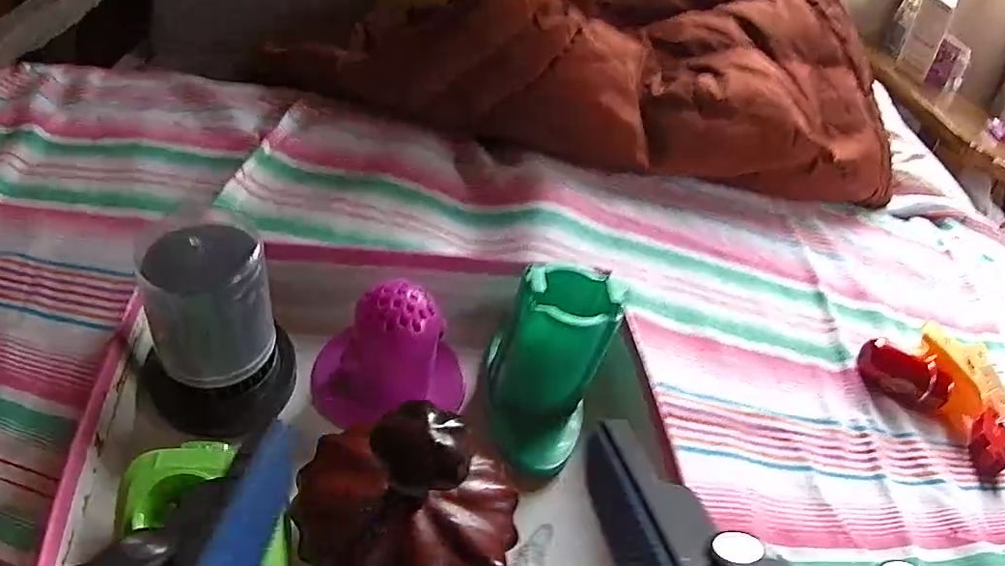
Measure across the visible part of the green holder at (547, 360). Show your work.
True span ≈ 3.9 cm
Edges: (490, 347), (590, 385)
Span in pixels = √((590 - 490)² + (385 - 347)²) = 107 px
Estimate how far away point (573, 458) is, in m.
0.21
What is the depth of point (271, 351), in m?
0.20
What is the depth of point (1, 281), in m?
0.23
